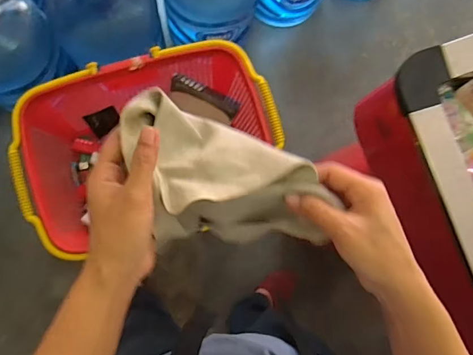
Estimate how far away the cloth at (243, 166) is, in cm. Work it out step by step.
Edge pixels: (120, 142), (326, 242)
True span ≈ 21.2 cm
Apparent span = √((326 − 120)² + (242 − 142)²) = 229 px
Focal length ≈ 430 px
Distance from the camera = focal length × true span / apparent span = 430 × 21.2 / 229 = 39.8 cm
